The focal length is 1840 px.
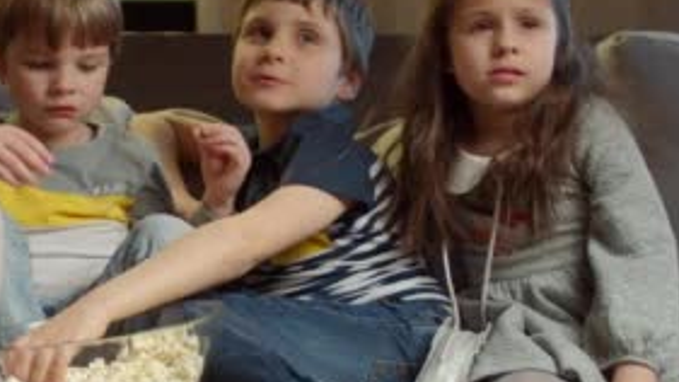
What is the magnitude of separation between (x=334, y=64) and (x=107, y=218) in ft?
1.05

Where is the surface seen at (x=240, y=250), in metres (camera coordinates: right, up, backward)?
(-0.10, -0.06, -1.93)

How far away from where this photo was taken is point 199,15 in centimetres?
450

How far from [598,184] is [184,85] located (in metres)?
0.66

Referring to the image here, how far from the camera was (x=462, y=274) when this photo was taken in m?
2.11

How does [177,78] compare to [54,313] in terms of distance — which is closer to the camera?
[54,313]

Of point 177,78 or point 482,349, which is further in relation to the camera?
point 177,78

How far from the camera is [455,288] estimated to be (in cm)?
210

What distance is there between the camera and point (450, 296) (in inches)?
80.8

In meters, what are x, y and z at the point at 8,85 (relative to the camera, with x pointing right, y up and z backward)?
(-0.39, 0.12, -2.14)

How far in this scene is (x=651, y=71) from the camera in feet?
7.66

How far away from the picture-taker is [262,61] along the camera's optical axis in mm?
2108

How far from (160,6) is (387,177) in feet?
8.03

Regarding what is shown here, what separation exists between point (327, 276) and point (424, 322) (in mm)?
124

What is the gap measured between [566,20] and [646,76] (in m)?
0.24

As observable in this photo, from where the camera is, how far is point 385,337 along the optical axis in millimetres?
1957

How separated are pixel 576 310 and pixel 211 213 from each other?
422 millimetres

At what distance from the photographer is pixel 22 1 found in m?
2.07

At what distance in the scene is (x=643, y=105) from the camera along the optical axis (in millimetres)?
2338

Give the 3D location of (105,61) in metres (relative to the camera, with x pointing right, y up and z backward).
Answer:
(-0.27, 0.15, -2.13)
